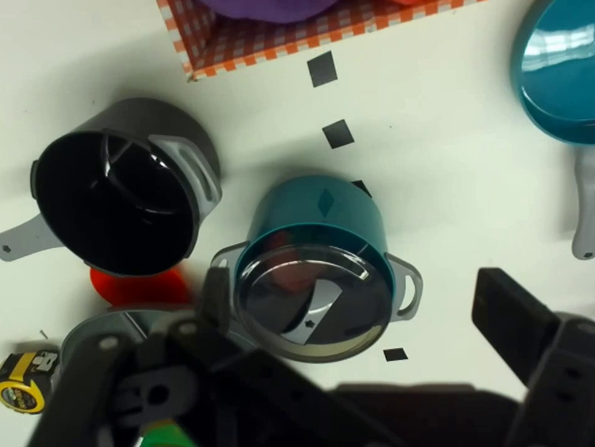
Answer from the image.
Query: Taking depth into account, what's the distance between point (583, 383) and point (109, 320) (cm)?
Result: 43.4 cm
Query: Say which is nearer to the lens: point (189, 210) or point (545, 51).
Result: point (545, 51)
Query: Which is further into the scene, point (109, 320) or point (583, 383)?
Result: point (109, 320)
